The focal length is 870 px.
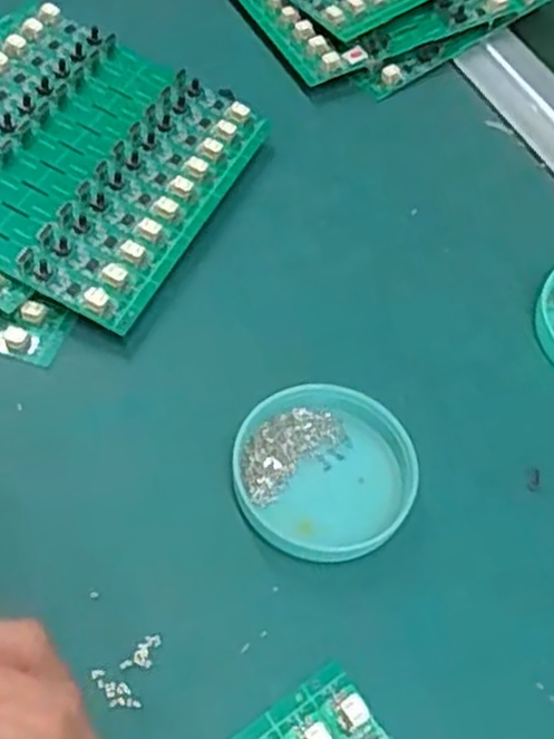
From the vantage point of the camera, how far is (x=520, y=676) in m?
0.290

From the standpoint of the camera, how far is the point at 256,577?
29.8 cm

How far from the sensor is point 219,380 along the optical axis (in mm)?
344

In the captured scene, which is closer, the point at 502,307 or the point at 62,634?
the point at 62,634

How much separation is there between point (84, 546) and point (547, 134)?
0.304m

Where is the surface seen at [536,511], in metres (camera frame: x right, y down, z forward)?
(0.095, 0.052, 0.323)

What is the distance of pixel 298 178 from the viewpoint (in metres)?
0.406

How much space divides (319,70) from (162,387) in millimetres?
199

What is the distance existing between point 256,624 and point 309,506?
46 millimetres

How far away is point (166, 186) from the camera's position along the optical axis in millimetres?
376

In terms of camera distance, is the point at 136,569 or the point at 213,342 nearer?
the point at 136,569

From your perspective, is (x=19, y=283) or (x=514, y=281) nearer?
(x=19, y=283)

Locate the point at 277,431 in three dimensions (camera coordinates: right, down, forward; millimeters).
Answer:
(0, 23, 324)

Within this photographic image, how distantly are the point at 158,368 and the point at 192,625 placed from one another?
0.103m

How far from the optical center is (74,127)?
15.07 inches

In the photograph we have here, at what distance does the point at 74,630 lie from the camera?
0.282 m

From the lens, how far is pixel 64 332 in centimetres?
34.8

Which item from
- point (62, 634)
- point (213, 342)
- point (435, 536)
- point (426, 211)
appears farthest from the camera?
point (426, 211)

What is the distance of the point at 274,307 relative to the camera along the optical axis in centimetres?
36.8

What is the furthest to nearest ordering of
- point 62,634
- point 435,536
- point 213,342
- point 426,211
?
point 426,211, point 213,342, point 435,536, point 62,634

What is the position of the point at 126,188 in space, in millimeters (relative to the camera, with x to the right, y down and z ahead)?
(-65, -78, 370)

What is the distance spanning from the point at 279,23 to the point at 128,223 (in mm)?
165

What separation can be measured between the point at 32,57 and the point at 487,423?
0.856 feet
